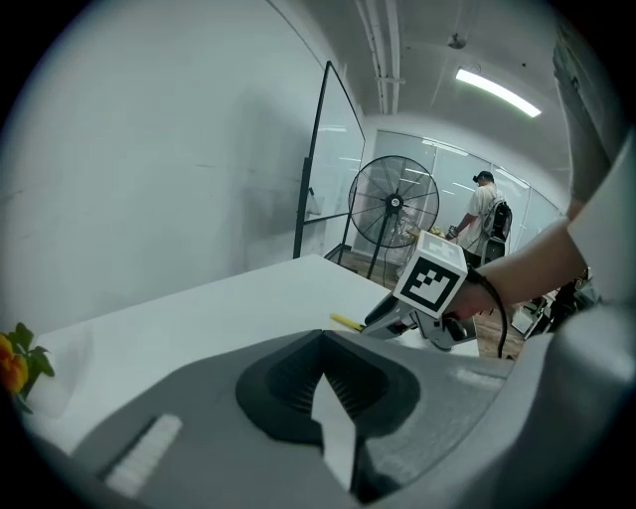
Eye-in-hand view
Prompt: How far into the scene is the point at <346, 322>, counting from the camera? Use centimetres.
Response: 27.9 cm

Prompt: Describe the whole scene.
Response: This is a wide, rounded view of a bright indoor room with pale walls and a white table. Someone's arm reaches in from the right, holding a device with a black-and-white patterned cube on it. Further back are a whiteboard, some equipment and someone wearing a cap and a backpack.

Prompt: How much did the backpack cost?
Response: The photo can't show what the backpack cost, so I can't tell.

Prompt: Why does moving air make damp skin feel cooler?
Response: Moving air speeds up evaporation, which carries heat away from the skin.

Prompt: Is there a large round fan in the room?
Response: Yes, a large round fan on a stand is in the background.

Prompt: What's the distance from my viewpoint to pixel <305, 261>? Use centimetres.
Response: 52.8 cm

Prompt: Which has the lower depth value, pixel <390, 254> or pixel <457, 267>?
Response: pixel <457, 267>

